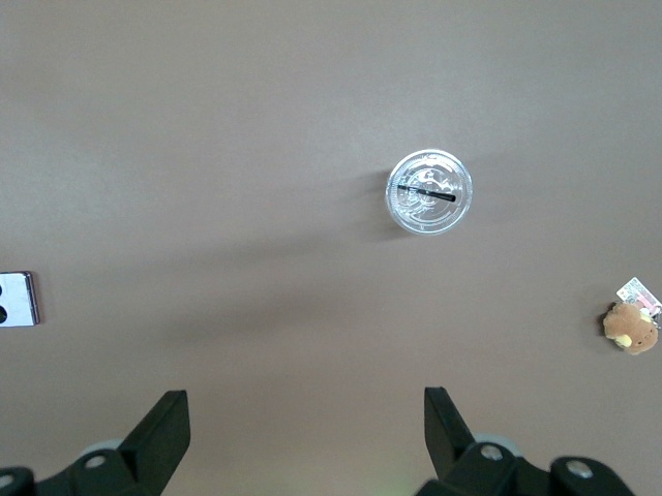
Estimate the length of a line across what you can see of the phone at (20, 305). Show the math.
Real size ~ 8.7 cm
Opposite edges: (20, 272), (20, 327)
Size in the image = 327 - 272 = 55 px
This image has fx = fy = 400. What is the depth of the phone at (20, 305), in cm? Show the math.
Distance from the camera = focal length * real size / size in the image = 400 * 8.7 / 55 = 63.3 cm
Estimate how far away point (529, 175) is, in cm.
58.4
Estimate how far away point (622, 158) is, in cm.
57.8
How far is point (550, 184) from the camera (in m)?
0.59
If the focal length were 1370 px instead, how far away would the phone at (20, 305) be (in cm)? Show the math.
Distance from the camera = focal length * real size / size in the image = 1370 * 8.7 / 55 = 216.7 cm
